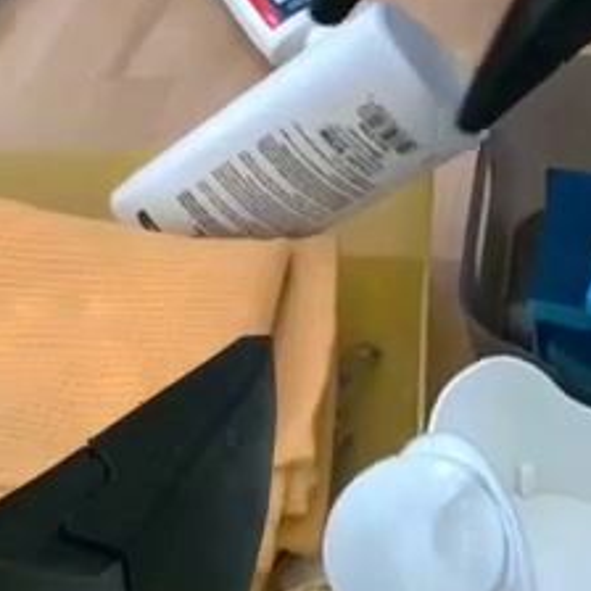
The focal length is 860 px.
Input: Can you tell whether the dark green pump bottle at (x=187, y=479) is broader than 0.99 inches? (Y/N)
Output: I don't see a dark green pump bottle.
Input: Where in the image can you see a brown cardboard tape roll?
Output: I don't see any brown cardboard tape roll in this image.
